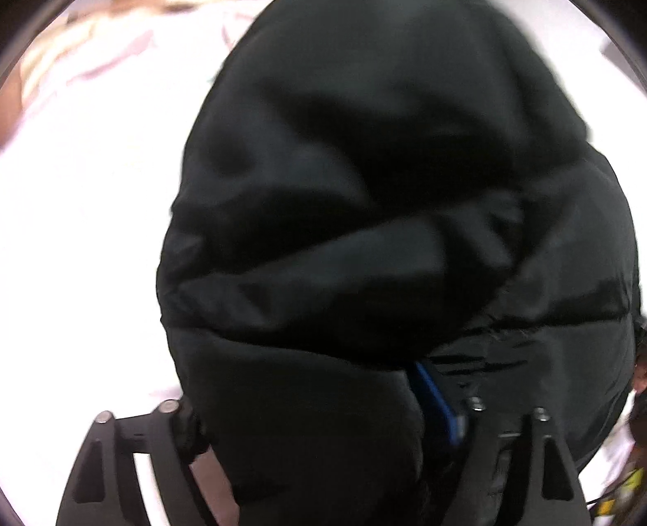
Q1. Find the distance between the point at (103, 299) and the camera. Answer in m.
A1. It's about 0.108 m away.

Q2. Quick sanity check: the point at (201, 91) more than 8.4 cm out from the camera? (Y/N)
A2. Y

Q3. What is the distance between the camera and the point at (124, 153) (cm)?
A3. Depth: 13.7 cm.

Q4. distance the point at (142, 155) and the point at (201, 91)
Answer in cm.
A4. Approximately 10.2 cm.

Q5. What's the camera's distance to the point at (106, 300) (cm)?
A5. 10.8 cm or so.

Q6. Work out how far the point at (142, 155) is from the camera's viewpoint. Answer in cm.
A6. Depth: 14.2 cm.

